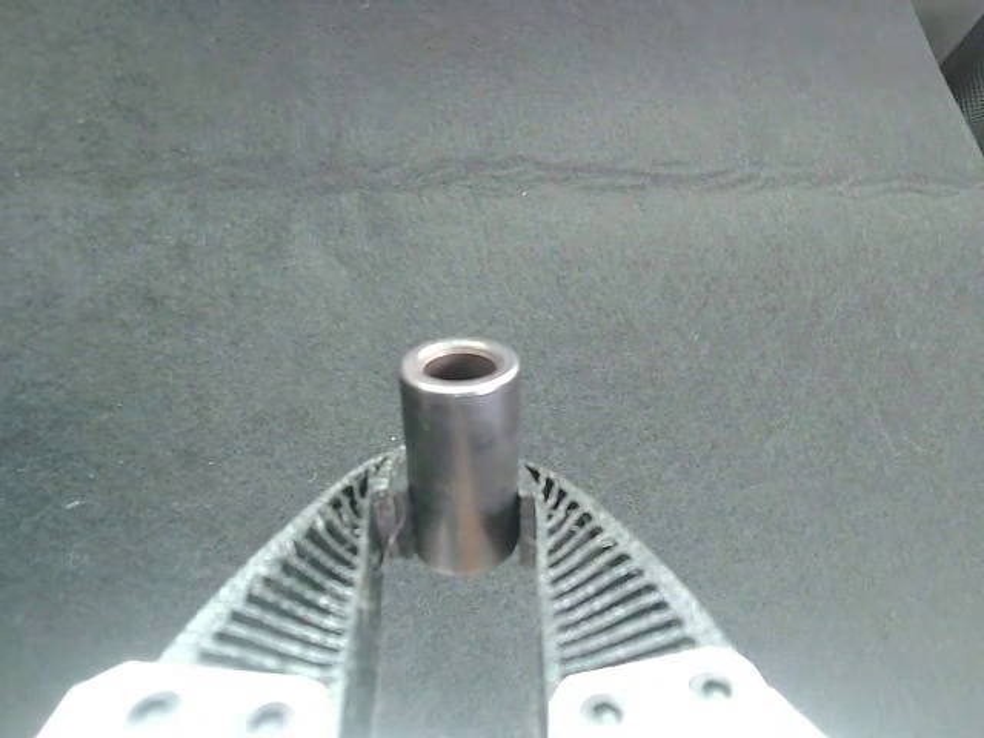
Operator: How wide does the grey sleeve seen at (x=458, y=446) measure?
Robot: 0.8 inches
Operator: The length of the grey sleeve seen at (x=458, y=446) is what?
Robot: 1.7 inches
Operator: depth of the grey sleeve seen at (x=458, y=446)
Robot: 4.4 inches
